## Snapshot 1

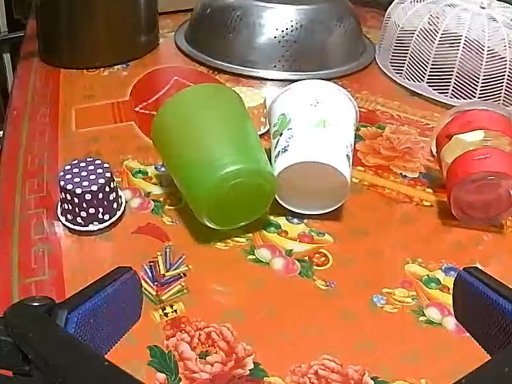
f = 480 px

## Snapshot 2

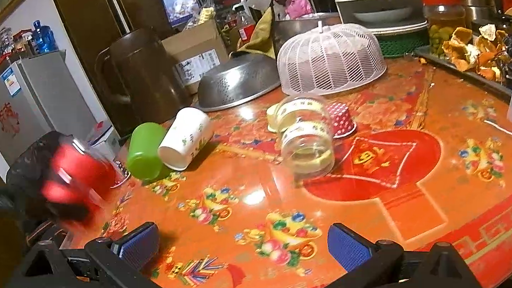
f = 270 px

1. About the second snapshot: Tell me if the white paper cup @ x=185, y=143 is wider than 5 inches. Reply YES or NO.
NO
